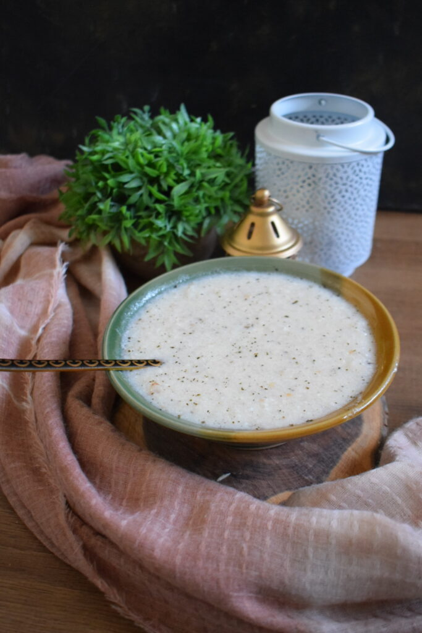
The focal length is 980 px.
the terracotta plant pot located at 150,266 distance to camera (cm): 73.7
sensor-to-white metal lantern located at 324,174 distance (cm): 71.6
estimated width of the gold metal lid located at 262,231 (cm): 5.0
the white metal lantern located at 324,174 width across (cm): 10.8
